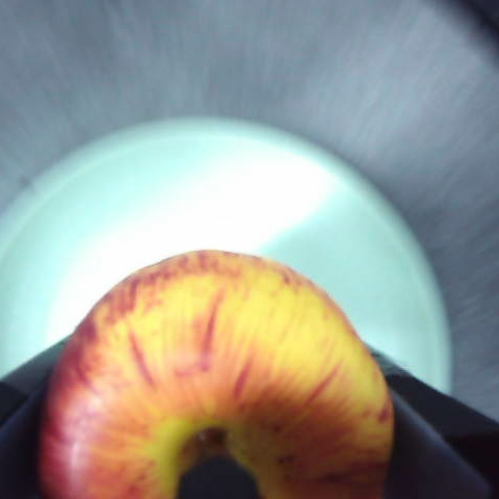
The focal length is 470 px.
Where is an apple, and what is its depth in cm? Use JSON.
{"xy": [216, 353], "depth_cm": 7.7}
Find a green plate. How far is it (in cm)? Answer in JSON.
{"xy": [150, 192], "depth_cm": 21.7}
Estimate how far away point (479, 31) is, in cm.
22.8
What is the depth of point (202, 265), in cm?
8.7
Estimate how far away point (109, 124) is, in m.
0.228
